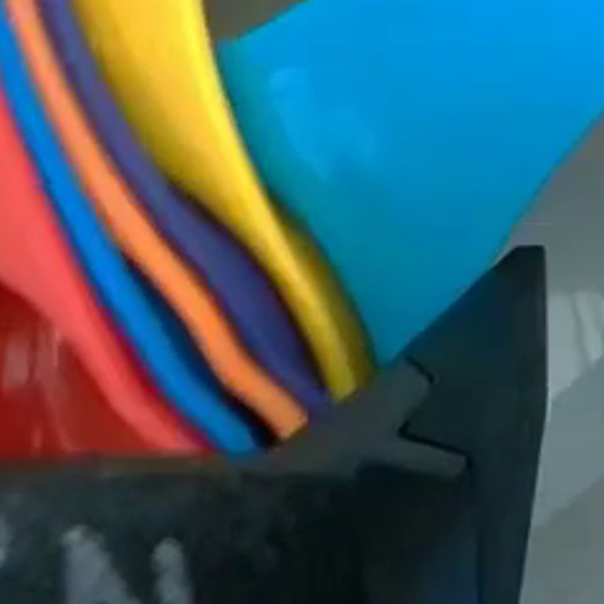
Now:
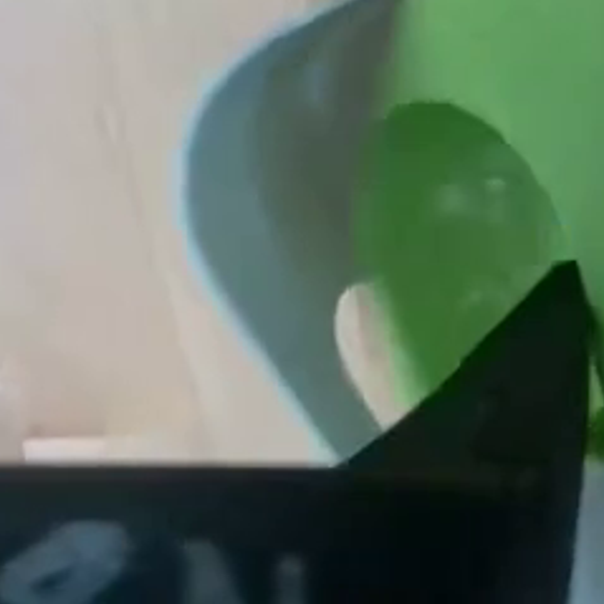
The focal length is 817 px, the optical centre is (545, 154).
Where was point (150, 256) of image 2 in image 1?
out of view
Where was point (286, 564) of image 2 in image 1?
on the gripper
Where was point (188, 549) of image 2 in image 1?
on the gripper
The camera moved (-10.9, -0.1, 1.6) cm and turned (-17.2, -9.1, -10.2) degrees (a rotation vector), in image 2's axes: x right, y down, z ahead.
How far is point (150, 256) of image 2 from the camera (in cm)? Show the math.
In image 1: out of view, so can't triangulate
Depth ≈ 18.7 cm
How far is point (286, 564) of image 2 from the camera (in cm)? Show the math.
In image 1: it moves with the camera, so can't triangulate
Depth ≈ 3.4 cm
